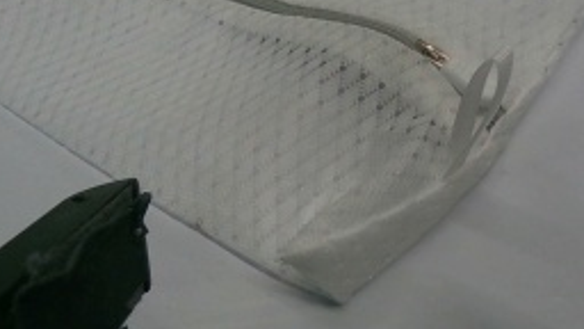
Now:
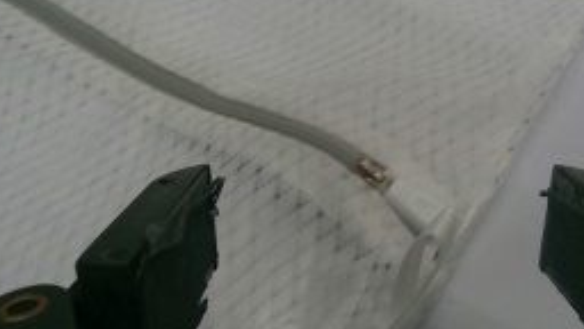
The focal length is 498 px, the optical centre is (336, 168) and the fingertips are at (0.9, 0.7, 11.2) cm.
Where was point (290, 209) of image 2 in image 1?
[355, 79]
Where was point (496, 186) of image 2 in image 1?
[545, 74]
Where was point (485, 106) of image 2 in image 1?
[535, 7]
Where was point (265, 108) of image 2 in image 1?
[329, 9]
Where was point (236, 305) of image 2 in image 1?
[303, 160]
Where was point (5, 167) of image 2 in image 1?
[99, 61]
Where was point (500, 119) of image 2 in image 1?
[550, 18]
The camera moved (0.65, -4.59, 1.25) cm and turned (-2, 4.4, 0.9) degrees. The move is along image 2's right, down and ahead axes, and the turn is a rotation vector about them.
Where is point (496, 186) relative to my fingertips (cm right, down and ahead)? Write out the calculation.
Match in image 1: (545, 74)
Lens distortion: small
Corrected for the turn = (545, 74) rotated by (2, -4.4, -0.9) degrees = (501, 56)
Shift in y = 56 - 186 = -130 px
Pixels from centre = 56 - 168 = -112 px
Depth = (focal length * move down - pixels from centre * move ahead) / shift = (498 * (-4.59) - (-112) * 1.25) / (-130) = (-2285.82 - (-140)) / (-130) = -2145.82 / (-130) = 16.5 cm
Right of the camera = (x - centre x) * depth / focal length = (496 - 336) * 16.5 / 498 = 5.3 cm
Down from the camera = (y - centre y) * depth / focal length = (186 - 168) * 16.5 / 498 = 0.6 cm
Offset = (right, down, depth) - fingertips = (5.3, 0.6, 16.5) - (0.9, 0.7, 11.2) = (4.4, -0.1, 5.3) cm
Would closing now pinch that exact spot? no
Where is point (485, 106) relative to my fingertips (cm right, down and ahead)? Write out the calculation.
Match in image 1: (535, 7)
Lens distortion: small
Corrected for the turn = (535, 7) rotated by (2, -4.4, -0.9) degrees = (491, -11)
Shift in y = -11 - 106 = -117 px
Pixels from centre = -11 - 168 = -179 px
Depth = (focal length * move down - pixels from centre * move ahead) / shift = (498 * (-4.59) - (-179) * 1.25) / (-117) = (-2285.82 - (-223.75)) / (-117) = -2062.07 / (-117) = 17.6 cm
Right of the camera = (x - centre x) * depth / focal length = (485 - 336) * 17.6 / 498 = 5.3 cm
Down from the camera = (y - centre y) * depth / focal length = (106 - 168) * 17.6 / 498 = -2.2 cm
Offset = (right, down, depth) - fingertips = (5.3, -2.2, 17.6) - (0.9, 0.7, 11.2) = (4.4, -2.9, 6.4) cm
Would closing now pinch that exact spot? no
